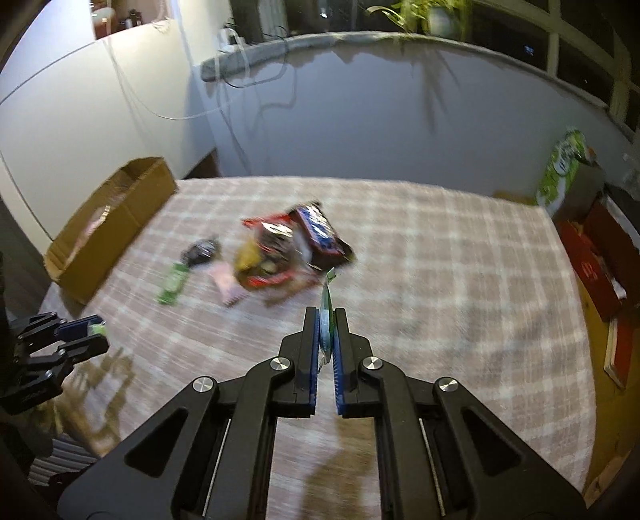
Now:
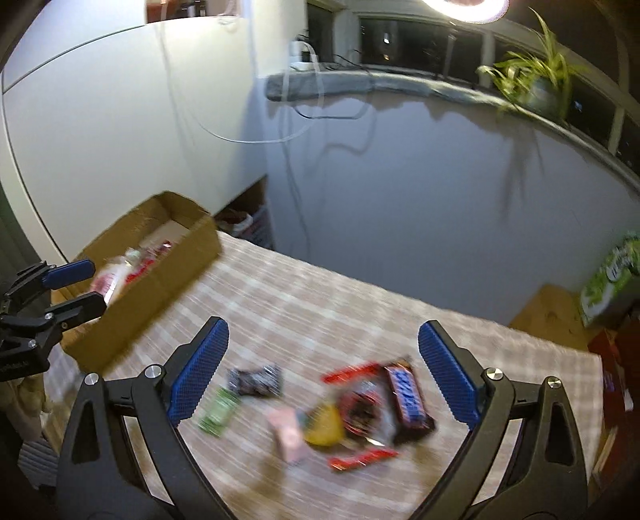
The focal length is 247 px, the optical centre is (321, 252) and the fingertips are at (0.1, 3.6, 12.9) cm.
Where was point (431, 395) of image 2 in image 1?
[345, 231]
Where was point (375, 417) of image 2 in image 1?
[287, 240]
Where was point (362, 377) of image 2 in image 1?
[278, 220]
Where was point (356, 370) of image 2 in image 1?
[272, 217]
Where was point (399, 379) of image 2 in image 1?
[307, 215]
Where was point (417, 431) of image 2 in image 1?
[333, 258]
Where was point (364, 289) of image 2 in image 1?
[283, 179]
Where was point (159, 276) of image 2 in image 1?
[129, 206]
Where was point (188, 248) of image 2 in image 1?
[149, 183]
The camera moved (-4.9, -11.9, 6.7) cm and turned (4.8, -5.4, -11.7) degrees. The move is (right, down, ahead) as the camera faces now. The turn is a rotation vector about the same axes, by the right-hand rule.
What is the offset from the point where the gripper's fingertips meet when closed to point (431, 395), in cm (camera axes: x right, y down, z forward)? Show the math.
Match in image 1: (345, 231)
Lens distortion: too large to triangulate
Estimated depth ≈ 17.7 cm
Right of the camera ≈ 9.7 cm
Down from the camera ≈ 12.7 cm
Offset = (right, down, depth) − fingertips = (9.7, 12.7, 17.7) − (0.1, 3.6, 12.9) = (9.6, 9.1, 4.8) cm
Between the fingers? no
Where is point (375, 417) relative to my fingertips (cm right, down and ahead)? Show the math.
Match in image 1: (287, 240)
Lens distortion: too large to triangulate
Estimated depth ≈ 15.2 cm
Right of the camera ≈ 4.1 cm
Down from the camera ≈ 12.4 cm
Offset = (right, down, depth) − fingertips = (4.1, 12.4, 15.2) − (0.1, 3.6, 12.9) = (4.0, 8.8, 2.3) cm
Between the fingers? no
